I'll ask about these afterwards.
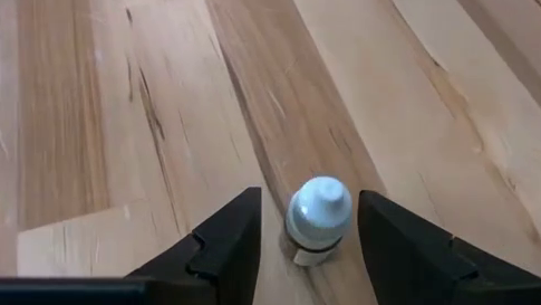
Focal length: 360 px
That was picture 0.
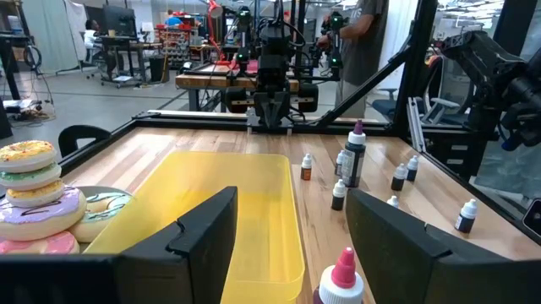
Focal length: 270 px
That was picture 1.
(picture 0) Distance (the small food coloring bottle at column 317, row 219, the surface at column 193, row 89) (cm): 9.1
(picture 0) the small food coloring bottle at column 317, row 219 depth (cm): 9.2
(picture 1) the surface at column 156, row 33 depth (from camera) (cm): 403.0
